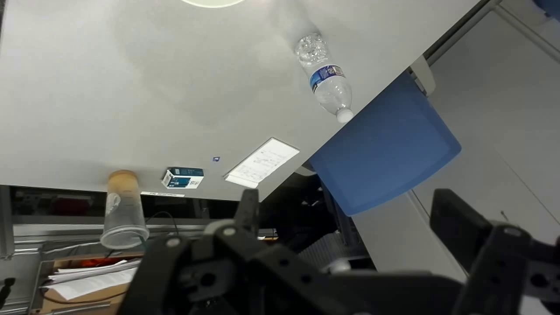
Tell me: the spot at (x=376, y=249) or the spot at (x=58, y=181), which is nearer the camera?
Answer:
The spot at (x=58, y=181)
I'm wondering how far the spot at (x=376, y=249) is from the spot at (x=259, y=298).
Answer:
About 2.27 metres
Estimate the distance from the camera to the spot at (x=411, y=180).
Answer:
About 1.03 metres
